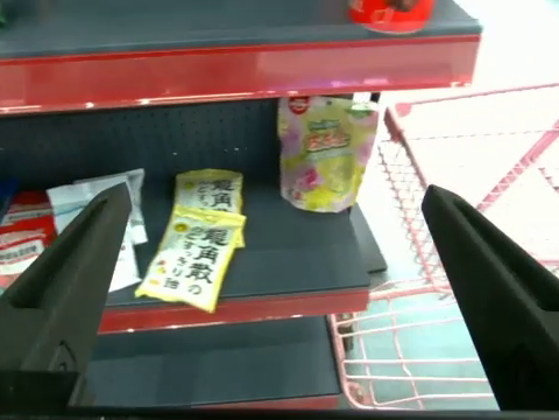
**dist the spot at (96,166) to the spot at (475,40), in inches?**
Best guess: 25.9 in.

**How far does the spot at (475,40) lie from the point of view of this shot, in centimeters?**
It's 31.8 cm away.

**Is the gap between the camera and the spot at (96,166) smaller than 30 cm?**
no

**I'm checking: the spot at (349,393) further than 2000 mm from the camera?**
no

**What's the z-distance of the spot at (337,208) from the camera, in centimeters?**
About 71.9 cm from the camera.

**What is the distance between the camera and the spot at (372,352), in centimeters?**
It's 105.2 cm away.

